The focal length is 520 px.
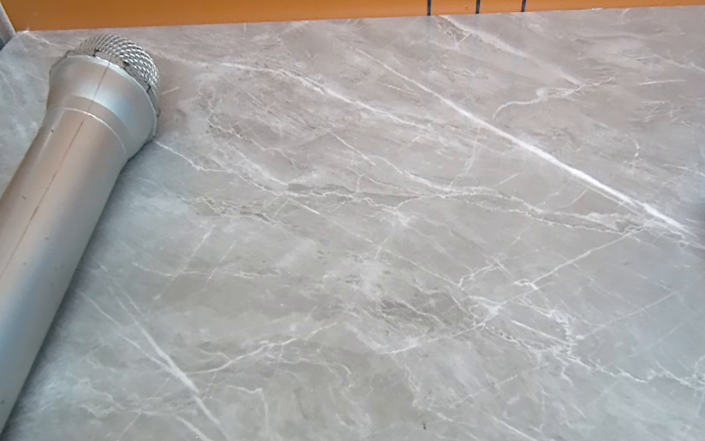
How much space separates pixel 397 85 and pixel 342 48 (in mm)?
59

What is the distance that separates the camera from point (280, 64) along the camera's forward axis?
35.3cm

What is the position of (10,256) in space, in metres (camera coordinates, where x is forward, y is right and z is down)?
(0.199, -0.122, 0.014)

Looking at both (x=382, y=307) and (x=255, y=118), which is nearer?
(x=382, y=307)

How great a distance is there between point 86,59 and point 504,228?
20.5cm

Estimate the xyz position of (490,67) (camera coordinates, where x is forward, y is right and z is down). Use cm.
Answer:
(33.6, 8.7, -8.6)

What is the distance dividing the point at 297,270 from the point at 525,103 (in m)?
0.167

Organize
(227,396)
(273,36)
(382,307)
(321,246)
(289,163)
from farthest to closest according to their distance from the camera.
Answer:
1. (273,36)
2. (289,163)
3. (321,246)
4. (382,307)
5. (227,396)

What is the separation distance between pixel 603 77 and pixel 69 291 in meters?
0.303

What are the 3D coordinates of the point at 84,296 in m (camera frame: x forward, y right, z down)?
(0.222, -0.109, 0.031)

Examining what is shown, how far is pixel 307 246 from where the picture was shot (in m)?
0.234

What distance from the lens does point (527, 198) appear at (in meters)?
0.245

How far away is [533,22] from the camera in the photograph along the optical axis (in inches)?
14.78

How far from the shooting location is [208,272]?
0.744 ft

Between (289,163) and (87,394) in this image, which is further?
(289,163)

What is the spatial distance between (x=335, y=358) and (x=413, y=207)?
8.6 centimetres

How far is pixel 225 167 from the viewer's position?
10.97 inches

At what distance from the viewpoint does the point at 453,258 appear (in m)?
0.222

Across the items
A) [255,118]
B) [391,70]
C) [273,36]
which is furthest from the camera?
[273,36]

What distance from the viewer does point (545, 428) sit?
16.2cm

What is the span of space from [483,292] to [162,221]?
15.0cm

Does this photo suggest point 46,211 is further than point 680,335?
Yes

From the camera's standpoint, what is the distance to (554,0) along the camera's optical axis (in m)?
0.419
